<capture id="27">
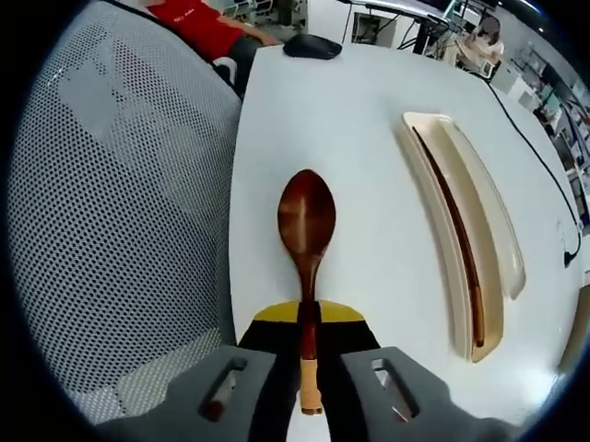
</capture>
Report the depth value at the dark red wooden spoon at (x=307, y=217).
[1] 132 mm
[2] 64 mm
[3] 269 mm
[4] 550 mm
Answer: 1
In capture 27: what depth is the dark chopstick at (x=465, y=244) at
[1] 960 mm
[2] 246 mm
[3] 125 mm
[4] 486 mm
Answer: 3
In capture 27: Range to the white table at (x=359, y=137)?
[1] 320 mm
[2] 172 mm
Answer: 2
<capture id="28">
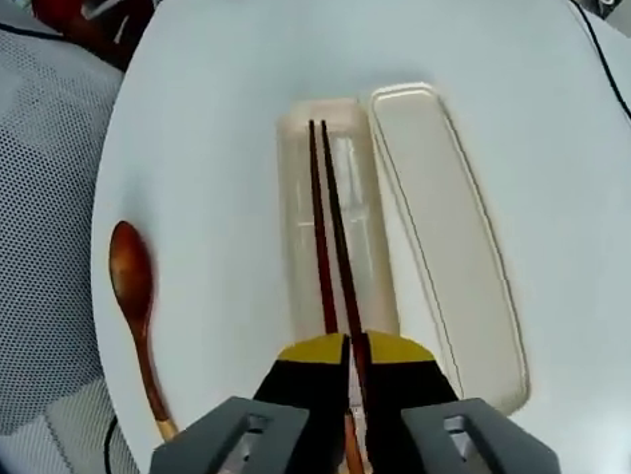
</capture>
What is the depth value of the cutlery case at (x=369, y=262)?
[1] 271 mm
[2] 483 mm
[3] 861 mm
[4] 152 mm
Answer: 4
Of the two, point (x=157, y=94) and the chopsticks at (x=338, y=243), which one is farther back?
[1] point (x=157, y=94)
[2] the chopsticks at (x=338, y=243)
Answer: 1
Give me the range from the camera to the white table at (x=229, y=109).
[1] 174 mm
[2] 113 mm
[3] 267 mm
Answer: 1
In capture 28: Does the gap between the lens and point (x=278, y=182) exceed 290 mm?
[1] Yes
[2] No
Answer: 2
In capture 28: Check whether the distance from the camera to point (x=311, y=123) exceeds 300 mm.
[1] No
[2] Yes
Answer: 1
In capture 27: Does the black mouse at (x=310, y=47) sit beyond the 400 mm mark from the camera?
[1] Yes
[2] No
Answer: 2
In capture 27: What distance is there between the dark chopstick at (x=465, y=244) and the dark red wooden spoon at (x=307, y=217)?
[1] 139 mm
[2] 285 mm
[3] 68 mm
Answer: 1
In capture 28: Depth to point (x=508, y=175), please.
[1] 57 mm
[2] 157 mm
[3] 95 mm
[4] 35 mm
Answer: 2
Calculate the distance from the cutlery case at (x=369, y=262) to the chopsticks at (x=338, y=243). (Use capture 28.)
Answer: 20 mm.
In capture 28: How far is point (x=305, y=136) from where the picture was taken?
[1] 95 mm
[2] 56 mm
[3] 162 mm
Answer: 3
